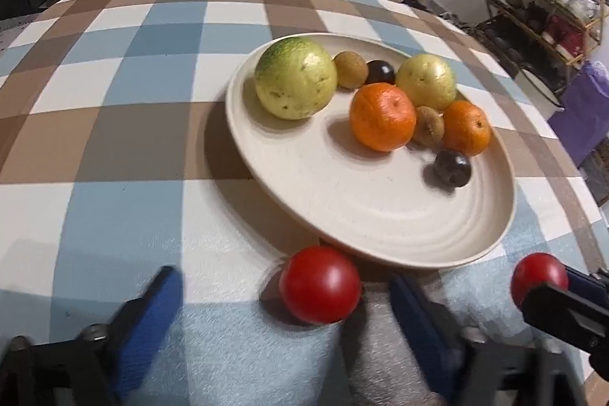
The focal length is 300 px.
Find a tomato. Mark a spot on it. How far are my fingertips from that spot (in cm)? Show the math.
Where the fingertips would meet: at (284, 267), depth ≈ 13.1 cm
Tomato: at (319, 281), depth ≈ 10.6 cm
Ahead = object depth - fingertip depth = 10.6 - 13.1 = -2.5 cm
Right of the fingertips ≈ 1.3 cm
Down from the fingertips ≈ -0.1 cm
Total distance = sqrt(ahead^2 + right^2 + down^2) = sqrt((-2.5)^2 + 1.3^2 + (-0.1)^2) = 2.8 cm
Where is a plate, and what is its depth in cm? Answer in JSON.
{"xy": [382, 206], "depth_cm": 16.1}
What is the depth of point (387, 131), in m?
0.160
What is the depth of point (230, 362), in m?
0.106
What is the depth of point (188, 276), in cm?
12.4
